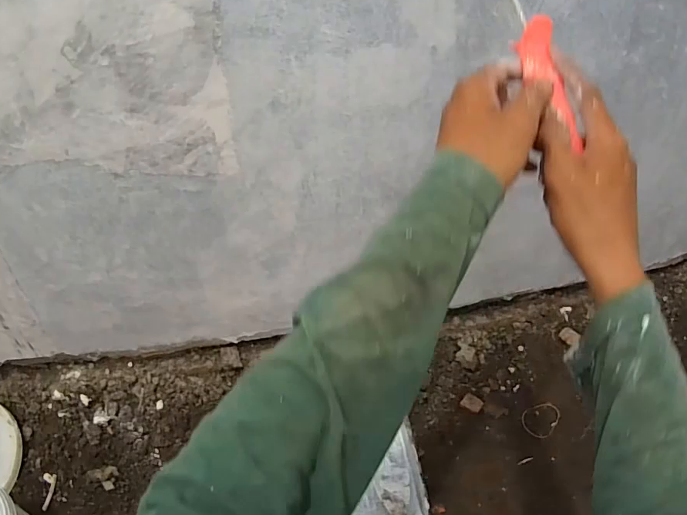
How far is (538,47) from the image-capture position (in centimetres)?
31.8

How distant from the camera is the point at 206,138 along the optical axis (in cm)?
69.7

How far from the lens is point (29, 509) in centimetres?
69.7

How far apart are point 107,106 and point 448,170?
0.568 meters

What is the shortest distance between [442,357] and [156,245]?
65.7 cm

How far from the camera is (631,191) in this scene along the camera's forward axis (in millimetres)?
280

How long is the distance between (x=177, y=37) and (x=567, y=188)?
1.810 ft

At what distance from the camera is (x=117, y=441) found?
843 mm

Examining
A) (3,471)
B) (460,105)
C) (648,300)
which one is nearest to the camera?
(648,300)

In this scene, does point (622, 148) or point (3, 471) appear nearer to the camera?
point (622, 148)

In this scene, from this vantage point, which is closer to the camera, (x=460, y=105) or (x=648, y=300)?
(x=648, y=300)

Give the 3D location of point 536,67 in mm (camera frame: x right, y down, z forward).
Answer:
(144, -144, 317)

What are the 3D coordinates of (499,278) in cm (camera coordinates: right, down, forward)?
(35.9, 4.8, 105.6)

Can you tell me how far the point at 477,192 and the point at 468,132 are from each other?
0.140 feet

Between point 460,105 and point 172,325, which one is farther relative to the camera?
point 172,325

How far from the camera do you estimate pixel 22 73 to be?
0.545 meters

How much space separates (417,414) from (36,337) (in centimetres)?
82.8

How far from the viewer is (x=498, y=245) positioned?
1.060 m

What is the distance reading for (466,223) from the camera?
0.273 meters

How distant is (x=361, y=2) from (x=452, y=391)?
0.777 m

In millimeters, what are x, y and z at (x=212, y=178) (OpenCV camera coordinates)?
(-211, -127, 743)

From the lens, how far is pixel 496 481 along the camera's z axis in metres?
0.835

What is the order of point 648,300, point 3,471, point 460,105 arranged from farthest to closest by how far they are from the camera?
point 3,471
point 460,105
point 648,300
